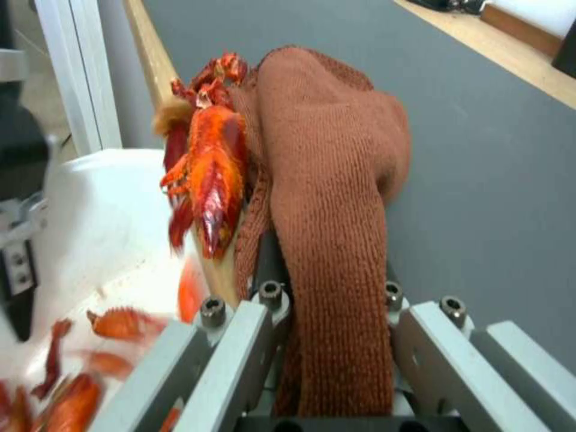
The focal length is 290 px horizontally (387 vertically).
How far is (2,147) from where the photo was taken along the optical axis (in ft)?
0.612

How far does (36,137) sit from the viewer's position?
20.4 cm

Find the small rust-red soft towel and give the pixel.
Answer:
[327,180]

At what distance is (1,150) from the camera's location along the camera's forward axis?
0.611ft

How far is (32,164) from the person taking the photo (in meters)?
0.201
